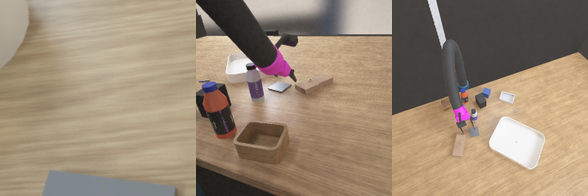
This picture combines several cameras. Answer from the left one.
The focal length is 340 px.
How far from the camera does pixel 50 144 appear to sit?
0.192m

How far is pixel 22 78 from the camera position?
217 mm

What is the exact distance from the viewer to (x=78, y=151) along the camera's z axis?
7.25 inches

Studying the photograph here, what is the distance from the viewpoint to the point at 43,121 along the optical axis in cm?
19.9

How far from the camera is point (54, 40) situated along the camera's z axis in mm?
221

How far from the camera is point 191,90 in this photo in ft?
0.576

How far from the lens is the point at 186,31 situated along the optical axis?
0.629ft

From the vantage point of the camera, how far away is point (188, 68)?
18.1 centimetres
